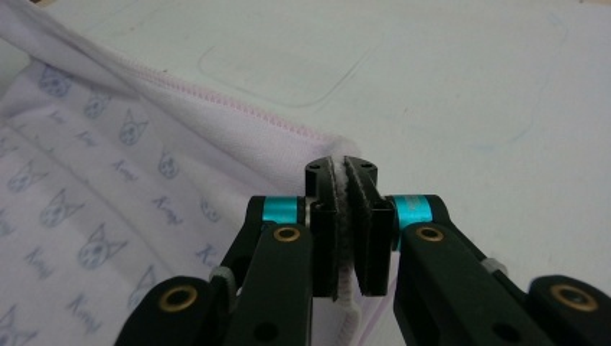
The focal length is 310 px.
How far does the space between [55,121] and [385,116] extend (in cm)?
27.0

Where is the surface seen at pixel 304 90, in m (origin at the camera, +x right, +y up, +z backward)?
(0.000, 0.067, -0.253)

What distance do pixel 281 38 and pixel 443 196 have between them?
214 mm

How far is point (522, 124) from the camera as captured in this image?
20.4 centimetres

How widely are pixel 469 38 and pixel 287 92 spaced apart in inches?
6.32

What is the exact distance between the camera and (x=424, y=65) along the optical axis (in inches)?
9.84

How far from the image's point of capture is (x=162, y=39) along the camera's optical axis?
0.334 metres

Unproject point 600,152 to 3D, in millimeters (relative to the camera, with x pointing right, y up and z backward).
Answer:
(175, 12, -185)

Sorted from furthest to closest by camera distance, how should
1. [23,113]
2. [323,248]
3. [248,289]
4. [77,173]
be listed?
[23,113] > [77,173] > [323,248] > [248,289]

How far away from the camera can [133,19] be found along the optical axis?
0.373 meters

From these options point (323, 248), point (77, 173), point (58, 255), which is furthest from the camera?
point (77, 173)

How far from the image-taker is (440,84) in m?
0.235

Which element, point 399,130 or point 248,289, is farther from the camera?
point 399,130

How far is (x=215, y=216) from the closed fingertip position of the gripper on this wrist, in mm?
89

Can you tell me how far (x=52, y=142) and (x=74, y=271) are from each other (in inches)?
4.93

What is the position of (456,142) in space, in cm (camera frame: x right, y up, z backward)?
(9.8, 2.0, -20.3)

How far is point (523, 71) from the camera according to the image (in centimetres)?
23.2

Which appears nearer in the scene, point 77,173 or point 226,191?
point 226,191

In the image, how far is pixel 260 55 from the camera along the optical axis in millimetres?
290

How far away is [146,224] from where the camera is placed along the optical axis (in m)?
0.193

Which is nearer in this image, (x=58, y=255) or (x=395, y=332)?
(x=395, y=332)

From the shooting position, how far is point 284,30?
0.310m

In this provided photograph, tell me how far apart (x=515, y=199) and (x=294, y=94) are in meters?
0.167

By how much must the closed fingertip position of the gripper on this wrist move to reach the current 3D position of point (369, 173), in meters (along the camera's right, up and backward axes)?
(0.011, 0.006, 0.016)

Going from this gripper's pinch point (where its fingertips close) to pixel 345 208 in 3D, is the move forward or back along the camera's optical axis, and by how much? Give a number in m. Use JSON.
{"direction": "back", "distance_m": 0.018}

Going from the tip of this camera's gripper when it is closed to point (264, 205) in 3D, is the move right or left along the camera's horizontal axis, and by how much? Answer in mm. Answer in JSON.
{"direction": "left", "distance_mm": 20}

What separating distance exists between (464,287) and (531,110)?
0.209 m
